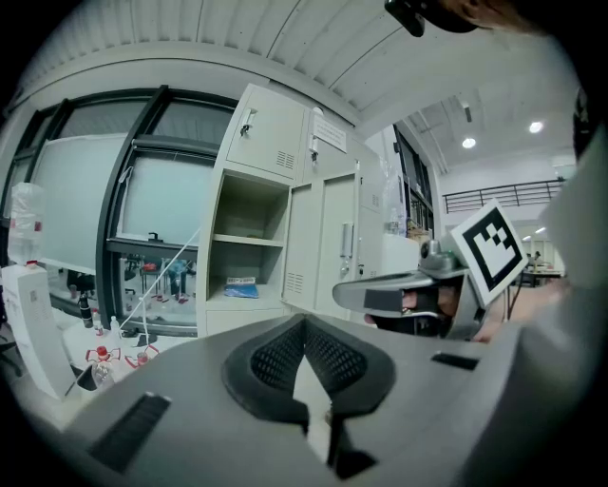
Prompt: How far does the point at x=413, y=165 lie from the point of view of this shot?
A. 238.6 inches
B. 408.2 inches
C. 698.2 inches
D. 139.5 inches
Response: D

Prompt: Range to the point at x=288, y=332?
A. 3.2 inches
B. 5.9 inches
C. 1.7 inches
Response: A

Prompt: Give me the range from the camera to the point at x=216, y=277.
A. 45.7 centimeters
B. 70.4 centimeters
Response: B

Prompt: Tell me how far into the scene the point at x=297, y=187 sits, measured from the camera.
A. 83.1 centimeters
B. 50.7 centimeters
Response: B

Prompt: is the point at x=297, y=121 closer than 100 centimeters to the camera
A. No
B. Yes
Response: B

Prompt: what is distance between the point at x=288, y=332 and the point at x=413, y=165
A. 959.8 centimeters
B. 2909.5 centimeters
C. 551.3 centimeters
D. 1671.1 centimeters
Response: C

